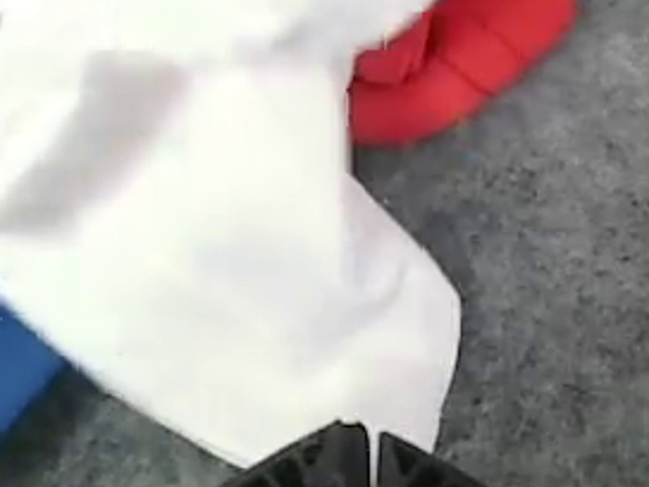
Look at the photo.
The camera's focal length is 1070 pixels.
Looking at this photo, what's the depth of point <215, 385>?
That's 13.7 centimetres.
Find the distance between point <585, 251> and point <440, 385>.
Roughly 2.8 centimetres.
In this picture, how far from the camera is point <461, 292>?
Approximately 14.9 centimetres.
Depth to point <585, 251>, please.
The camera is 14.9 centimetres from point <585, 251>.
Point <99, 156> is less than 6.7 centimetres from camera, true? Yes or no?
no
